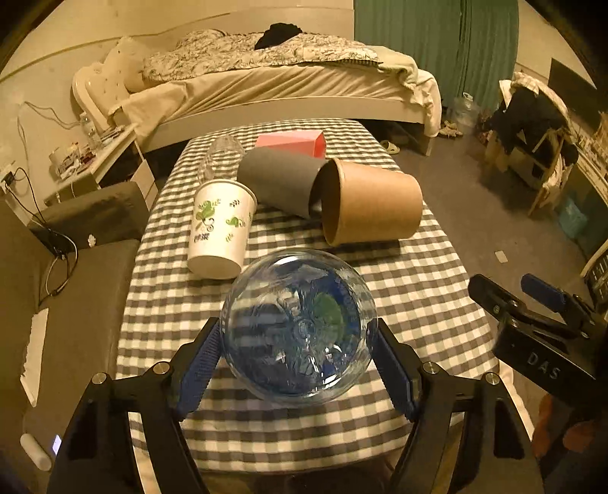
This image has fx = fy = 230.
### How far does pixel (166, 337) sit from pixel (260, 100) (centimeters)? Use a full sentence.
The vector from pixel (260, 100) to pixel (166, 337) has a length of 121.3 cm.

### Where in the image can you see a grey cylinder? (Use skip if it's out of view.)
(279, 181)

